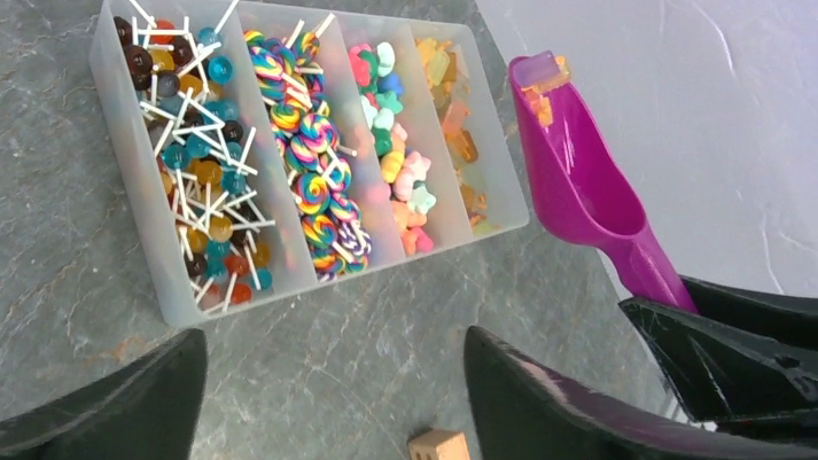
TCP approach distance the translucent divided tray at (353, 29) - 27.1 cm
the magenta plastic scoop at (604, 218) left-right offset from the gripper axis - right 16.4 cm
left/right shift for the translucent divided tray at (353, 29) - right 1.4 cm
